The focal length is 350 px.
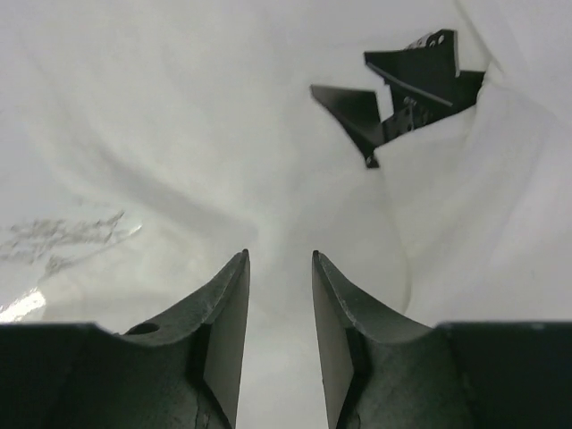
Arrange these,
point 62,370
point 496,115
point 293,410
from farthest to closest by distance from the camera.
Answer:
1. point 293,410
2. point 496,115
3. point 62,370

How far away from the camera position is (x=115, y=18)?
165mm

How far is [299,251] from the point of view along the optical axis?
0.21 m

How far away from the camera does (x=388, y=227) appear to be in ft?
0.69

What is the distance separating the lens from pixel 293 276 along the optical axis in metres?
0.22

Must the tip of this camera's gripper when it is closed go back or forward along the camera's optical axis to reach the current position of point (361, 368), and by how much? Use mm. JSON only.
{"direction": "back", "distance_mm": 90}

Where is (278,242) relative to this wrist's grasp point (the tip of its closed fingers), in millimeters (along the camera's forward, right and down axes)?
(59, -2, -5)

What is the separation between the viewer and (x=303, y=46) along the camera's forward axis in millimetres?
176

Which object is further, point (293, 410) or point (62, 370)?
point (293, 410)

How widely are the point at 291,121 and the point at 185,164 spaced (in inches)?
2.45

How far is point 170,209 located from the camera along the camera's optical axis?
0.20 m

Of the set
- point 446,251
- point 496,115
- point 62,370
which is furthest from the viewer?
point 446,251

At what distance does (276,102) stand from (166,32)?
6.3cm

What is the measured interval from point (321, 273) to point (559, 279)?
207mm

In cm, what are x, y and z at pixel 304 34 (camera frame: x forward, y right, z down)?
(17.4, 1.0, -9.1)

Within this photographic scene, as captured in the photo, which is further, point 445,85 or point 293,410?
point 293,410

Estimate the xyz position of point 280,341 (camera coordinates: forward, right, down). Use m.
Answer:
(0.230, -0.003, 0.083)

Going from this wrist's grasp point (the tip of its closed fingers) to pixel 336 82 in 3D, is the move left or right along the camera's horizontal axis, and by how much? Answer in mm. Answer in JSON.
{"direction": "right", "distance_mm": 29}

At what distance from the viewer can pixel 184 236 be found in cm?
20.2

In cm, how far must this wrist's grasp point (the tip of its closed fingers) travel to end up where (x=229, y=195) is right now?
6.4

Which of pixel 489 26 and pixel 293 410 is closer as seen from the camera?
pixel 489 26

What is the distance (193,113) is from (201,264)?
86 millimetres

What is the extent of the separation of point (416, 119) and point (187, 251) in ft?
0.49

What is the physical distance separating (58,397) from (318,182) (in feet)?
0.58

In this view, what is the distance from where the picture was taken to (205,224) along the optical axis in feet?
0.66

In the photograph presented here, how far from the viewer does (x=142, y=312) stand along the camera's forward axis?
21.5cm

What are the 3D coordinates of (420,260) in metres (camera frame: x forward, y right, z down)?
(0.219, 0.086, 0.028)
